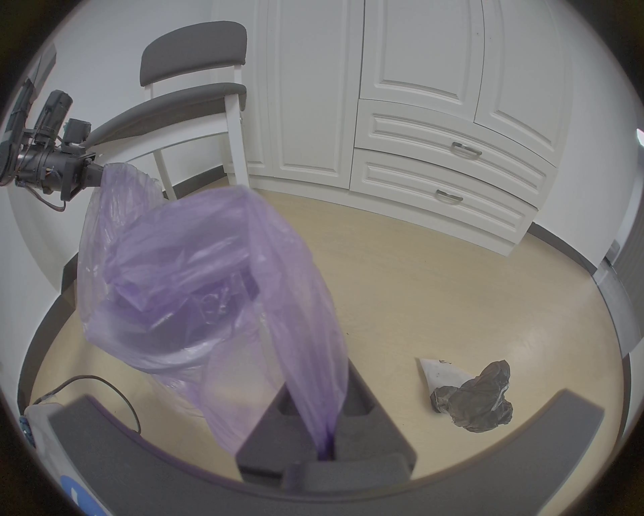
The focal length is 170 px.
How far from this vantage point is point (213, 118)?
0.235m

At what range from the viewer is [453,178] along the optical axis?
0.502m

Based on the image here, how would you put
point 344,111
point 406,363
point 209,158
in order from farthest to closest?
point 209,158, point 344,111, point 406,363

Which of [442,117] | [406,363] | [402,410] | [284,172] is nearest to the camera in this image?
[402,410]

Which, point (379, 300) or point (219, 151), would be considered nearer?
point (379, 300)

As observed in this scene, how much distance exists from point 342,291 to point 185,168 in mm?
1199

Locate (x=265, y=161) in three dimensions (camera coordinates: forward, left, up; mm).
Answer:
(784, 283, 485)

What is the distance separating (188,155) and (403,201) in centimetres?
126.3

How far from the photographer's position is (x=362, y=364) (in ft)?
0.977

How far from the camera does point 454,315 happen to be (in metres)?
0.371

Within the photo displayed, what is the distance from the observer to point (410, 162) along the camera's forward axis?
544 mm

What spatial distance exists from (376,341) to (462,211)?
604 mm

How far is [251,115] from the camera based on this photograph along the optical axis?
64.2cm

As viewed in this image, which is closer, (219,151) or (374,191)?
(374,191)

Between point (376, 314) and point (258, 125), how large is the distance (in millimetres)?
914

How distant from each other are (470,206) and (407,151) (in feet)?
1.062

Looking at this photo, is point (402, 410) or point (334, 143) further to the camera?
point (334, 143)

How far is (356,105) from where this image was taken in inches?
19.20

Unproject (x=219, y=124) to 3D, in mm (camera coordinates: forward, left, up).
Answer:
(247, 193, 251)

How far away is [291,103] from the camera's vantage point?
55.7 centimetres

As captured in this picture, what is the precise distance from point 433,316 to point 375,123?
63.6 cm

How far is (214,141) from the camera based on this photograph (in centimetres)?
94.5

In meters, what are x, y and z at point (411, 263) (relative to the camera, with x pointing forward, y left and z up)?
(0.513, -0.283, -0.017)
